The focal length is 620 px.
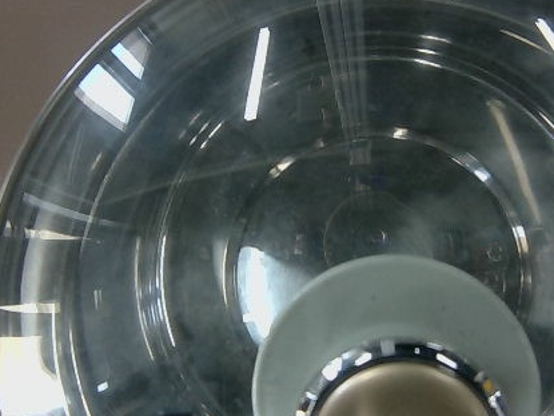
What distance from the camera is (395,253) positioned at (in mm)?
273

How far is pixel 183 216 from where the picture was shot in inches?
10.21

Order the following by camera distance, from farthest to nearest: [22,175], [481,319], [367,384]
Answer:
[22,175]
[481,319]
[367,384]

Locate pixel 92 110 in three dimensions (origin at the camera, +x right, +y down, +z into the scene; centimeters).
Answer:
(-5.5, -3.0, 19.2)

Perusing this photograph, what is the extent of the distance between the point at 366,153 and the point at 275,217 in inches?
1.95

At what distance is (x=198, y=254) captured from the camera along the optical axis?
270mm

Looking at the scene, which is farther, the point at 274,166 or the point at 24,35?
the point at 24,35

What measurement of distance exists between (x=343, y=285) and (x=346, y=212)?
0.12m

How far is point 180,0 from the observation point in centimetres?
17.8

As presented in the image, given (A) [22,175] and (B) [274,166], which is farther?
(B) [274,166]

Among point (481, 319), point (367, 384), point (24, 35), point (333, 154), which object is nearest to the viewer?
point (367, 384)

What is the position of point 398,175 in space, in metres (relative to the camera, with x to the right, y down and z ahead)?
(0.053, -0.014, 0.267)

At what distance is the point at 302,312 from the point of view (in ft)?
0.53

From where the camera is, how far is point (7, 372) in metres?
0.20

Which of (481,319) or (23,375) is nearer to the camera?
(481,319)

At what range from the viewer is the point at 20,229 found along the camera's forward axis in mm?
196

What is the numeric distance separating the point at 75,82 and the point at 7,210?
4.4 cm

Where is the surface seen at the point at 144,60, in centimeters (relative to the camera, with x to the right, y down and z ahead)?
(-4.0, -4.4, 18.9)

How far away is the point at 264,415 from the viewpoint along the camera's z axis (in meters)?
0.16

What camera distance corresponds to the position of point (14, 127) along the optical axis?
0.33 meters

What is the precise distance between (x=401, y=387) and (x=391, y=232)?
14.1 cm

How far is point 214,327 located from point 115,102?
0.393 feet
